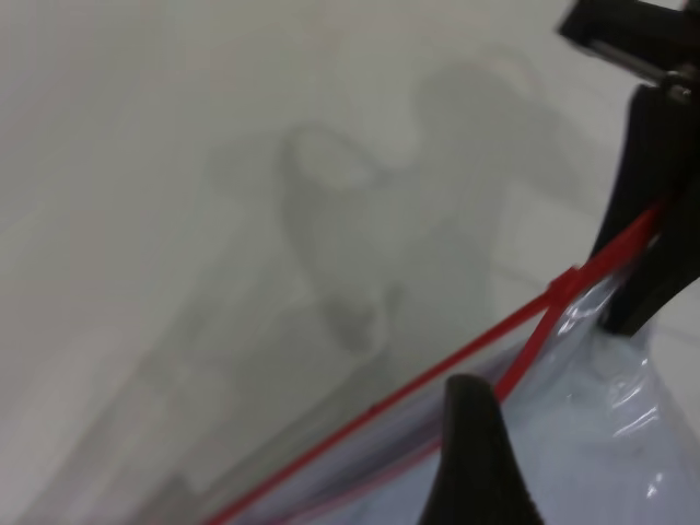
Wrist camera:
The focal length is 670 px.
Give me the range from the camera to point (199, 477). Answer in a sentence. I'd say 26.6 cm.
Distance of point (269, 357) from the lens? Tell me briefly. Depth: 29.7 cm.
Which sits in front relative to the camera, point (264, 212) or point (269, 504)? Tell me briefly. Going with point (269, 504).
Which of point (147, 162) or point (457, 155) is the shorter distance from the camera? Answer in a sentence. Point (147, 162) is nearer the lens.
